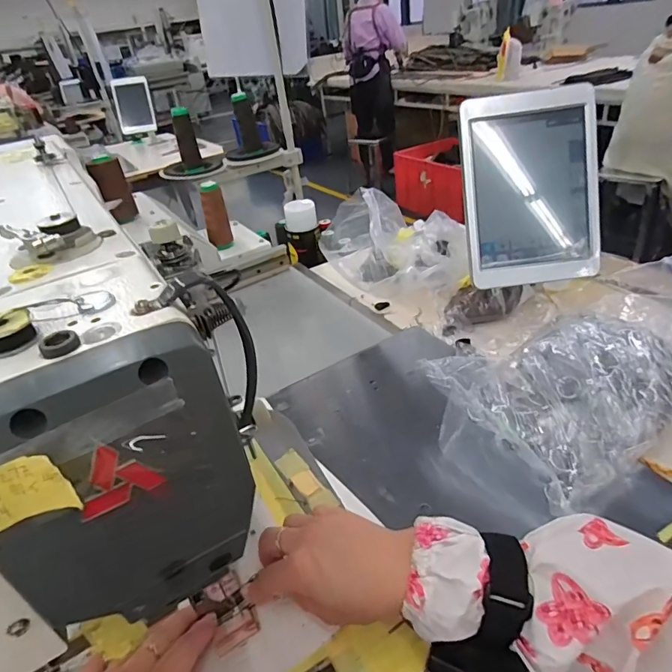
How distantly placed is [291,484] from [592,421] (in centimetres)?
27.4

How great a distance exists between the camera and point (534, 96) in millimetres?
498

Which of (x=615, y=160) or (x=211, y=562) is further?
(x=615, y=160)

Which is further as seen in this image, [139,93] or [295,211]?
[139,93]

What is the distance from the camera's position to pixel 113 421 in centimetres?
19.2

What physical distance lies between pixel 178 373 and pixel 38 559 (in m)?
0.099

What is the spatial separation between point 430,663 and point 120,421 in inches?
9.33

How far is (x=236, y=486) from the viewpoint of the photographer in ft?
0.769

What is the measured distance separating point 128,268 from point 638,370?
435mm

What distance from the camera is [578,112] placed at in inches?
19.60

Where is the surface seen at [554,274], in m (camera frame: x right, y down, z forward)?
(0.247, -0.070, 0.527)

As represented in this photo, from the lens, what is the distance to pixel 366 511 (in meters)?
0.407

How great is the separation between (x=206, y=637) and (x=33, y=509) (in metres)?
0.191

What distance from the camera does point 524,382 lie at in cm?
48.4

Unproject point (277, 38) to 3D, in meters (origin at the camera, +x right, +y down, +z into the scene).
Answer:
(-0.112, -0.571, 0.896)

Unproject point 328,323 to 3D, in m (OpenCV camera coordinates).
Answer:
(-0.011, -0.018, 0.661)

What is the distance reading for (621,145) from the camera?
1679 millimetres

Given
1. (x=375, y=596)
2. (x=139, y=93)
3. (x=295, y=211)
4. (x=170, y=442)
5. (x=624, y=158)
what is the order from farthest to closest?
(x=139, y=93), (x=624, y=158), (x=295, y=211), (x=375, y=596), (x=170, y=442)

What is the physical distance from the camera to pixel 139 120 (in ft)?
6.477

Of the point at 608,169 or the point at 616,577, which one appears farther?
the point at 608,169

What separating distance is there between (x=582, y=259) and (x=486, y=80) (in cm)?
235.9

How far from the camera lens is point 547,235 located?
523 mm

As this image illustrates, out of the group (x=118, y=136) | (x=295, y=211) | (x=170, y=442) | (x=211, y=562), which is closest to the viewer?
(x=170, y=442)
